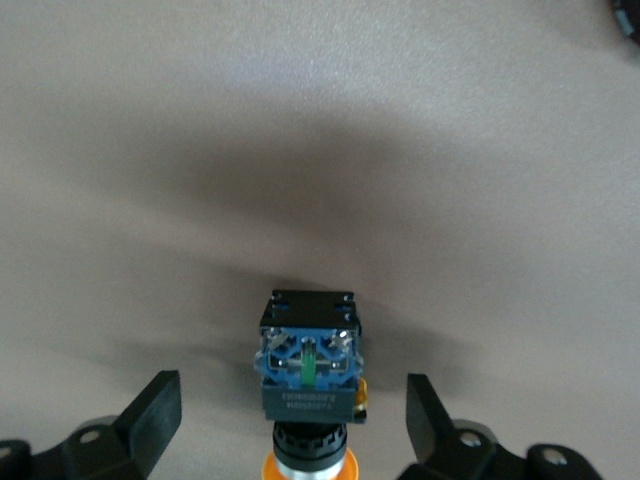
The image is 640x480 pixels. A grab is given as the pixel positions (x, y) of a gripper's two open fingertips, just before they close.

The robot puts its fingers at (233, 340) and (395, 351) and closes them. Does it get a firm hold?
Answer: Yes

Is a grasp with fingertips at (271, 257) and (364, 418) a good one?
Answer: Yes

